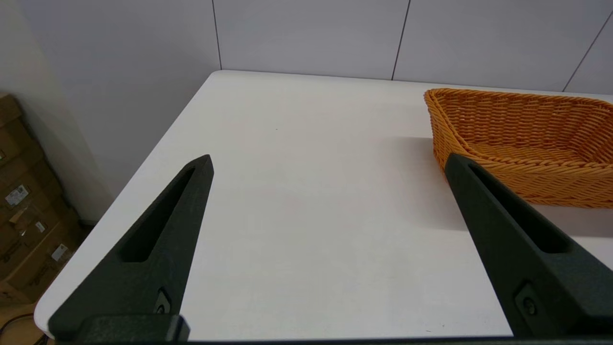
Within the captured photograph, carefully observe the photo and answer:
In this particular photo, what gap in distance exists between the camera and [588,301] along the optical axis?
6.3 centimetres

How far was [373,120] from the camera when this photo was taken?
0.57 meters

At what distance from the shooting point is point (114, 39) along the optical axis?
2.221ft

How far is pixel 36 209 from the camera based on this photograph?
3.128ft

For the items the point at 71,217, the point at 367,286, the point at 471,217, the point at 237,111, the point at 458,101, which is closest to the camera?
the point at 471,217

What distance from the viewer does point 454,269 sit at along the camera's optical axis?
1.092 ft

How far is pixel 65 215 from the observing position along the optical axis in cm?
107.2

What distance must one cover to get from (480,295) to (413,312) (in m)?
0.08

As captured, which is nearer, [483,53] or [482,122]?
[482,122]

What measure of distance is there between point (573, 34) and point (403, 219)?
2.068 feet

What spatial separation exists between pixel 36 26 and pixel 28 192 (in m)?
0.52

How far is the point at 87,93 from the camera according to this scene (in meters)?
0.77

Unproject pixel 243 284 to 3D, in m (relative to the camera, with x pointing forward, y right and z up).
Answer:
(0.301, -0.067, -0.105)

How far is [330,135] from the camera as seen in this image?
52.0cm

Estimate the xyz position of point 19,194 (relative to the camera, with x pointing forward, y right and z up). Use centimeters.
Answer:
(89.1, -85.0, -5.1)

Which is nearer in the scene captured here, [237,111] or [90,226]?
[237,111]

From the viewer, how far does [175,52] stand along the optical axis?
0.69 metres

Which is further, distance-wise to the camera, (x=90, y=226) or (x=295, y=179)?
(x=90, y=226)

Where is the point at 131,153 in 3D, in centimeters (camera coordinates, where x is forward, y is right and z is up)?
(89.7, -52.4, 6.8)

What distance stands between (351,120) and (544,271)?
51.1 cm

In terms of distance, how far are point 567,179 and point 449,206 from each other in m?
0.13

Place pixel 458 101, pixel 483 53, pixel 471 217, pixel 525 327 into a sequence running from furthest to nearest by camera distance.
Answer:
1. pixel 483 53
2. pixel 458 101
3. pixel 471 217
4. pixel 525 327
